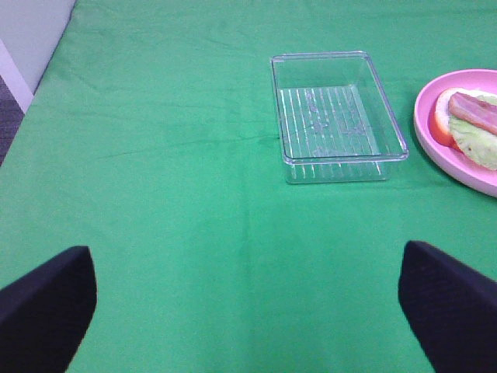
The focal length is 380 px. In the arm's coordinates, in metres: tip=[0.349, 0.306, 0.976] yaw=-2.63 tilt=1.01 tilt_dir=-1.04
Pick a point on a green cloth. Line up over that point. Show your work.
Green cloth: pixel (144, 158)
Going straight down, the gripper lands: below the picture
Error right in the picture ≈ -0.126 m
Error up in the picture ≈ 0.249 m
Picture right, in the arm's axes = (cos(yaw), sin(yaw)) = (cos(-2.63), sin(-2.63)) = (-0.872, -0.490)
Picture up, in the arm's axes = (-sin(yaw), cos(yaw)) = (0.490, -0.872)
Move = error right × picture right + error up × picture up = -0.126 × (-0.872, -0.490) + 0.249 × (0.490, -0.872) = (0.232, -0.155) m
New position = tip + move = (0.349, 0.306) + (0.232, -0.155) = (0.581, 0.151) m
Distance to move = √(0.232² + (-0.155)²) = 0.279 m
Lined up to begin with (within 0.02 m)? 0.279 ≥ 0.02, so no
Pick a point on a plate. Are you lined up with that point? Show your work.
Plate: pixel (474, 175)
Going straight down, the gripper lands: below the picture
Error right in the picture ≈ 0.245 m
Error up in the picture ≈ 0.202 m
Picture right, in the arm's axes = (cos(yaw), sin(yaw)) = (cos(-2.63), sin(-2.63)) = (-0.872, -0.490)
Picture up, in the arm's axes = (-sin(yaw), cos(yaw)) = (0.490, -0.872)
Move = error right × picture right + error up × picture up = 0.245 × (-0.872, -0.490) + 0.202 × (0.490, -0.872) = (-0.115, -0.296) m
New position = tip + move = (0.349, 0.306) + (-0.115, -0.296) = (0.234, 0.010) m
Distance to move = √((-0.115)² + (-0.296)²) = 0.318 m
Lined up (within 0.02 m)? 0.318 ≥ 0.02, so no
